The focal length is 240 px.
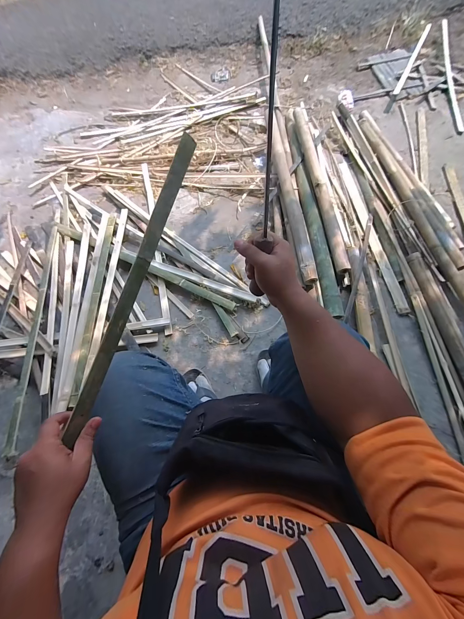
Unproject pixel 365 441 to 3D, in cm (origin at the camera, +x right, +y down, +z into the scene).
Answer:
(16.3, 16.1, 29.5)

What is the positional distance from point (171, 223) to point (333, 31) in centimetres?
212.3

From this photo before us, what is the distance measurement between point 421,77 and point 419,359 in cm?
190.1

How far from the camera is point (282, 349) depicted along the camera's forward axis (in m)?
0.473

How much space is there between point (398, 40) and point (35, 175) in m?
2.691

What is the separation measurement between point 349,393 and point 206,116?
5.504ft

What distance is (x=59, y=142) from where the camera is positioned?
4.836 feet

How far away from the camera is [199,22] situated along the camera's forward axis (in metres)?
1.879

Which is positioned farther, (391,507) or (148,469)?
(148,469)

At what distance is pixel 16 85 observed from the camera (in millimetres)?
1821

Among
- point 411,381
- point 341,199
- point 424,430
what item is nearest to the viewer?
point 424,430

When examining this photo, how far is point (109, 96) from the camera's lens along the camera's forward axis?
5.551 ft

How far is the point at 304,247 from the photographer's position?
2.941 ft

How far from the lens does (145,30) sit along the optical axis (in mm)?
1903

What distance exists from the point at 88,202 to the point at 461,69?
2.473m

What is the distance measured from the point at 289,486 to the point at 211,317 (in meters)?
0.650

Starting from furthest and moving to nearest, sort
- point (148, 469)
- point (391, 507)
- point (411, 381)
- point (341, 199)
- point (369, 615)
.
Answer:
point (341, 199)
point (411, 381)
point (148, 469)
point (391, 507)
point (369, 615)

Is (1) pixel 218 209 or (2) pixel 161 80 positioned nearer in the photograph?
(1) pixel 218 209

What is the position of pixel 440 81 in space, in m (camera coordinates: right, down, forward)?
(1.313, -1.436, 1.522)

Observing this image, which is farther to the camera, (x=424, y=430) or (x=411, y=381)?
(x=411, y=381)

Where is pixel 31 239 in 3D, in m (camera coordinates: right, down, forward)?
(-0.913, -0.319, 1.100)

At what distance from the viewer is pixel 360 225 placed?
3.411 ft

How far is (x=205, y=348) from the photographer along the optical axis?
0.875m
